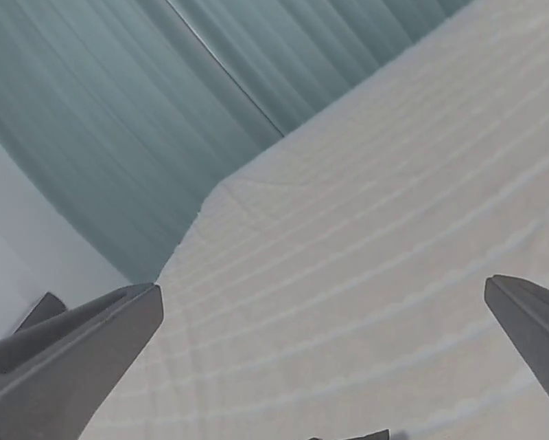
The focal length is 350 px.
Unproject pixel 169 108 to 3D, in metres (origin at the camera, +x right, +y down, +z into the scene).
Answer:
(-0.566, -0.557, 1.784)

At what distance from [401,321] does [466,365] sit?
0.11 m

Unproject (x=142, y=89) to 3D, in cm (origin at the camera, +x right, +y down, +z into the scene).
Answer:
(-71.3, -65.1, 173.9)

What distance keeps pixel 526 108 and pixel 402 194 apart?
25.6cm

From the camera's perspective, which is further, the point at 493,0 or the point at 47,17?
the point at 47,17

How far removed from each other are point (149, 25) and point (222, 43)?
38.9 centimetres

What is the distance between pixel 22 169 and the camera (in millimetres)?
2218

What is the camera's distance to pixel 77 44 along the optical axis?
164.4cm

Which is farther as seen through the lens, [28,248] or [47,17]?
[28,248]

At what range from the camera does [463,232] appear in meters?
0.44

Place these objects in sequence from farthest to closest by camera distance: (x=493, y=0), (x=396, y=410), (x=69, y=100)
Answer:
1. (x=69, y=100)
2. (x=493, y=0)
3. (x=396, y=410)

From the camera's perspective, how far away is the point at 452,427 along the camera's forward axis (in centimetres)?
29.6

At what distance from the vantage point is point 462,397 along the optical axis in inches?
12.13

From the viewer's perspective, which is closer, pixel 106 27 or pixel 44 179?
pixel 106 27

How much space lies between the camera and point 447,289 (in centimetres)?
40.3

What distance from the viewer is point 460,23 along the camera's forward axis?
3.002 feet

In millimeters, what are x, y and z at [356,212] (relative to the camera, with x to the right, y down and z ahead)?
(154, -10, 668)

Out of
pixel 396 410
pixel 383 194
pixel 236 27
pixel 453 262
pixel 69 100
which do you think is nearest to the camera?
pixel 396 410

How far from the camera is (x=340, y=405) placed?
407 mm

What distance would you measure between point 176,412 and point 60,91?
193.2cm

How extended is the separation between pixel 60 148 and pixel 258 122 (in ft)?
4.33

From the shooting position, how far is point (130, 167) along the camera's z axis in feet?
6.71

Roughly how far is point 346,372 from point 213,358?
0.987ft
